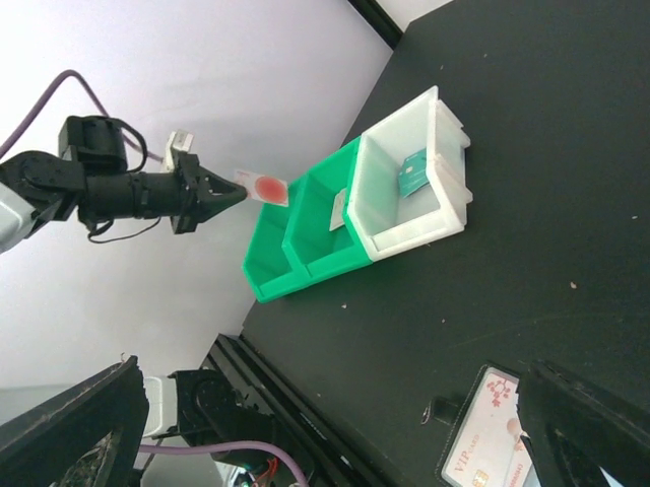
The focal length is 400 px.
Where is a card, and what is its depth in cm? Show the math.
Location: (265, 188)
Edge pixels: (235, 181), (287, 194)
Size in the image = sqrt((287 - 235)^2 + (194 - 181)^2) = 54 px
Actual size ≈ 8.3 cm
Distance from the camera = focal length * actual size / size in the image = 400 * 8.3 / 54 = 61.5 cm
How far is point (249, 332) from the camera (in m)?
0.690
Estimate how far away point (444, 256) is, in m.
0.431
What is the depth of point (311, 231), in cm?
58.0
